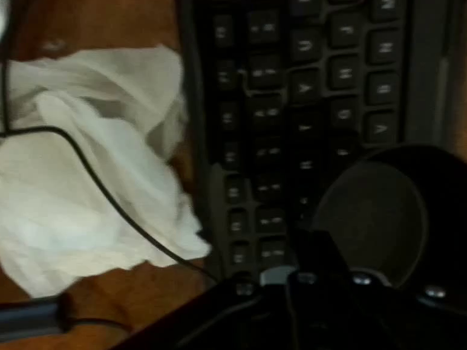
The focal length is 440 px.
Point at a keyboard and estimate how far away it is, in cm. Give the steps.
Position in the image: (325, 72)
Edges: (191, 137), (453, 137)
Apparent span = 453 − 191 = 262 px
Real span ≈ 13.4 cm
Distance from the camera = focal length × real span ÷ apparent span = 440 × 13.4 ÷ 262 = 22.5 cm
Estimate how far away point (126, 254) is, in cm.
24.0
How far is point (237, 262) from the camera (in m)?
0.24
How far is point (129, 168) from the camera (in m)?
0.22
